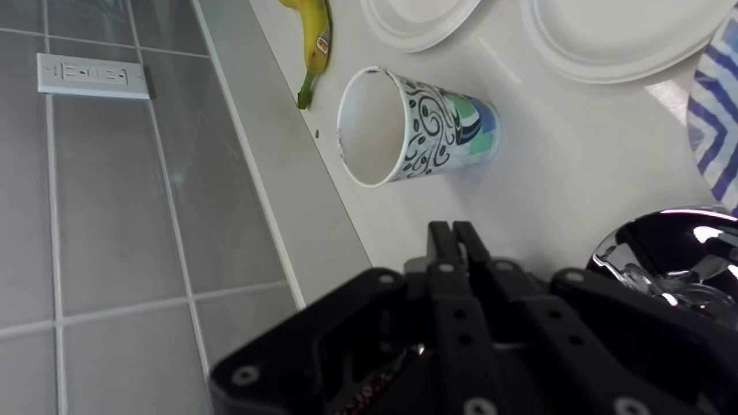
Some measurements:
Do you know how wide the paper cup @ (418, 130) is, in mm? Maybe 71 mm.
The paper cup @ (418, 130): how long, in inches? It measures roughly 4.8 in.
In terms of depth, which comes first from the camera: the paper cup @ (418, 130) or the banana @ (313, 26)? Going with the paper cup.
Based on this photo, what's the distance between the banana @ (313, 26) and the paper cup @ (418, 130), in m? ~0.331 m
